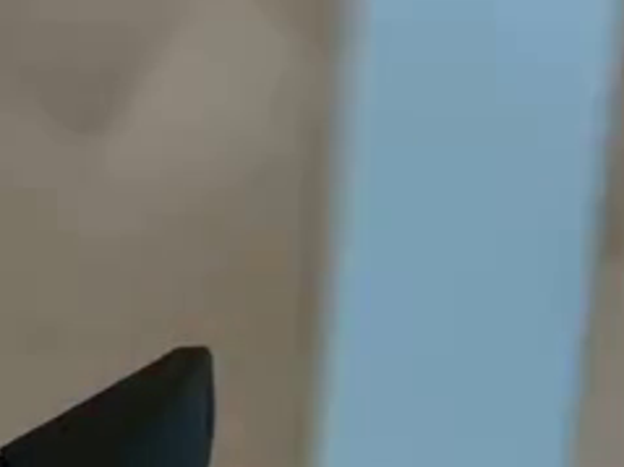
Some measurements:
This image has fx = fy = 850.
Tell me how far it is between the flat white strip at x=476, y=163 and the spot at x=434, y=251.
0.8 inches
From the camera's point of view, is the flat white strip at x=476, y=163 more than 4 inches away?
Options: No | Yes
Yes
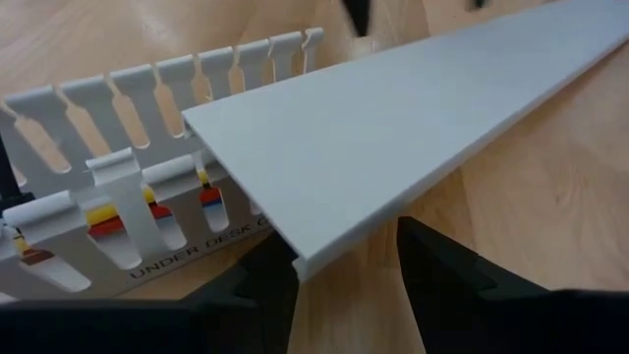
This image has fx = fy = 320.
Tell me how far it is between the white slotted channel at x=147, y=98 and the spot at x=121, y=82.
0.4 inches
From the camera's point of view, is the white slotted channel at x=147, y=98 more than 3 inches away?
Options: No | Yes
Yes
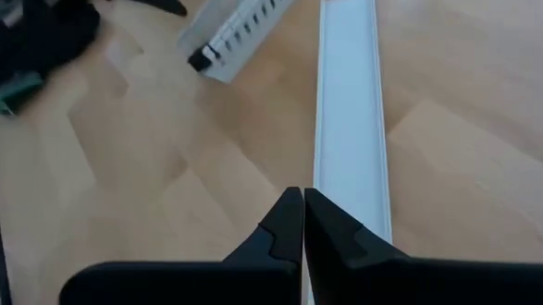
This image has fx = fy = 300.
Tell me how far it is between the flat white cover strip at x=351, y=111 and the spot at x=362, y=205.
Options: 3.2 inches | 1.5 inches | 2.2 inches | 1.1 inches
3.2 inches
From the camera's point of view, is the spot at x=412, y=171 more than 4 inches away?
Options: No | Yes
Yes
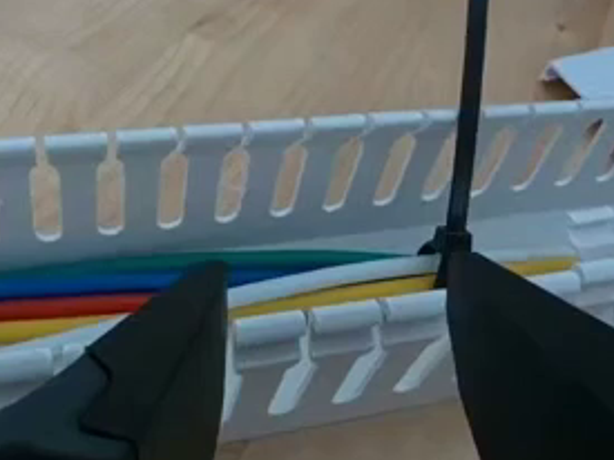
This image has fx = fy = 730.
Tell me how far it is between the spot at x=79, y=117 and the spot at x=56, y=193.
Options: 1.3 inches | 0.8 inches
1.3 inches
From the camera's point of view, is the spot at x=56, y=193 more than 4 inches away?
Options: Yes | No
Yes
